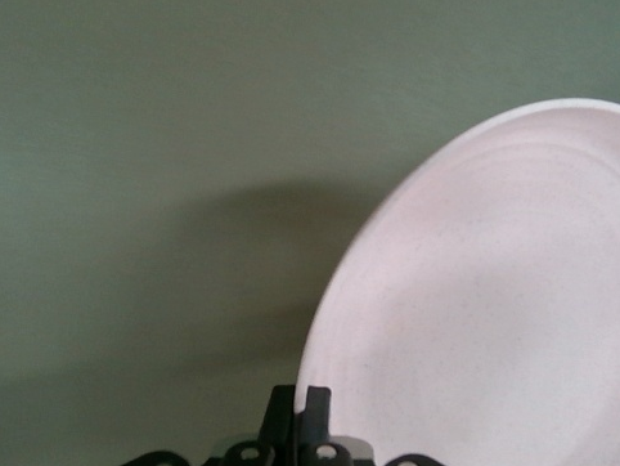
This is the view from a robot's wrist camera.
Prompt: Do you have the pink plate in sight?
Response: Yes

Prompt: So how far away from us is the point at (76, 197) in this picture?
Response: ~24.9 cm

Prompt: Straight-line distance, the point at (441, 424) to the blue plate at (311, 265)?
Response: I can't tell, because I don't see any blue plate.

